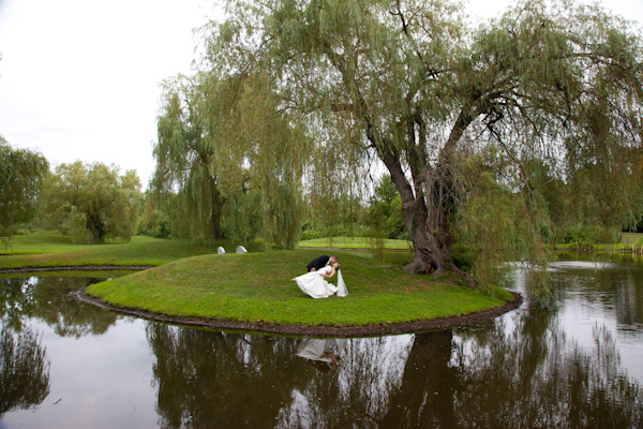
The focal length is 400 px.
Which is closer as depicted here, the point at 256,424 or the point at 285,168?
the point at 256,424

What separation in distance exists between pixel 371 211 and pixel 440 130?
444 cm

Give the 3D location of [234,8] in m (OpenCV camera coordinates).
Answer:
(-2.65, -6.25, 12.16)

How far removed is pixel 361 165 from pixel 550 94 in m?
5.81

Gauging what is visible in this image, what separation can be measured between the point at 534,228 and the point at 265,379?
8.37m

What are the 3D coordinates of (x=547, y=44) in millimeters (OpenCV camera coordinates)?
(6149, -4630, 10945)

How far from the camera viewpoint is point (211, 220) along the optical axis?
1029 inches

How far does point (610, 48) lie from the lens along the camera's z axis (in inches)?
422

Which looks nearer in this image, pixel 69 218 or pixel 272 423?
pixel 272 423

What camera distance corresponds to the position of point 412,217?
14.5 meters

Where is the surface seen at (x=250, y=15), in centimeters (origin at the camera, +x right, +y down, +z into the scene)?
(-214, -598, 1209)

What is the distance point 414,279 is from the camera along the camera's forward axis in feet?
44.7

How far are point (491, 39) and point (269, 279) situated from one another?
10.2 m

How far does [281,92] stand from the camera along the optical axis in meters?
12.0

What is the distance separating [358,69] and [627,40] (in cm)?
720

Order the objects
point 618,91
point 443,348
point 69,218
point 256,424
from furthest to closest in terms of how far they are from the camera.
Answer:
point 69,218
point 618,91
point 443,348
point 256,424

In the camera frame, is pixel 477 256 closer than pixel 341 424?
No

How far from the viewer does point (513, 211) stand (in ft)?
35.7

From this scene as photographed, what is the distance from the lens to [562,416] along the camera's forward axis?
17.7 feet

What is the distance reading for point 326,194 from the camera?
39.2 feet

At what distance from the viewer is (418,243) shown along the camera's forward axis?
567 inches

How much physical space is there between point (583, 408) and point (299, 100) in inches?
376

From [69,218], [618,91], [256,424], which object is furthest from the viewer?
[69,218]
